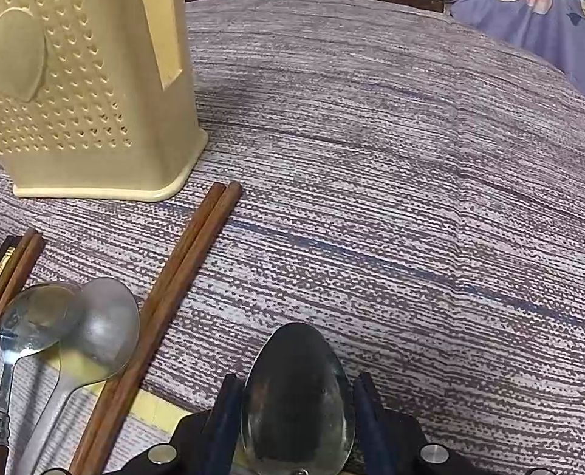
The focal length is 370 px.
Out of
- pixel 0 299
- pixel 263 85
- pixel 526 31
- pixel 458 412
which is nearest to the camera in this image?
pixel 458 412

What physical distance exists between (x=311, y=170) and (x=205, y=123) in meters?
0.085

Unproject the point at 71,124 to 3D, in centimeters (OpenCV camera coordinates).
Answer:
(-10.5, -5.8, 15.2)

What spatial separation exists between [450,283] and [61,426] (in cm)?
17.1

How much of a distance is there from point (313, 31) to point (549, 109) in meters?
0.236

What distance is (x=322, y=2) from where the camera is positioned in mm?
426

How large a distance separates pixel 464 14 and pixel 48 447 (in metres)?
0.744

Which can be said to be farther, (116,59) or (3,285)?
(3,285)

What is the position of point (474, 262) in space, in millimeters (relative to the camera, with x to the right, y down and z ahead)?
(82, 9, 155)

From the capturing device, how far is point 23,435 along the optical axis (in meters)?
0.107

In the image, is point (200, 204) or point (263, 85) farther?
point (263, 85)

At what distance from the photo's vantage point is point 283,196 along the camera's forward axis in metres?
0.184

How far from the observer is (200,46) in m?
0.327

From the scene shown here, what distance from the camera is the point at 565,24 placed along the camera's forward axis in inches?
17.10

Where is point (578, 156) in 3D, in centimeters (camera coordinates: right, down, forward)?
(21.1, -6.9, 21.5)

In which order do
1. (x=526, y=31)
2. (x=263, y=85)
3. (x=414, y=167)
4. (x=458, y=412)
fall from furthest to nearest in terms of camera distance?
(x=526, y=31) > (x=263, y=85) > (x=414, y=167) > (x=458, y=412)

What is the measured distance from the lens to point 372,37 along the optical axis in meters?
0.331

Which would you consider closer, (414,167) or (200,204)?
(200,204)

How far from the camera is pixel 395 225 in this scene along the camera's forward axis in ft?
0.559

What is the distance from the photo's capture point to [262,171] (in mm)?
196

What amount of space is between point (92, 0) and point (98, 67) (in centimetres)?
3.1

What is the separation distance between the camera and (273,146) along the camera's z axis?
0.210m

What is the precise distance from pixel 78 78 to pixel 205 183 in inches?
3.44
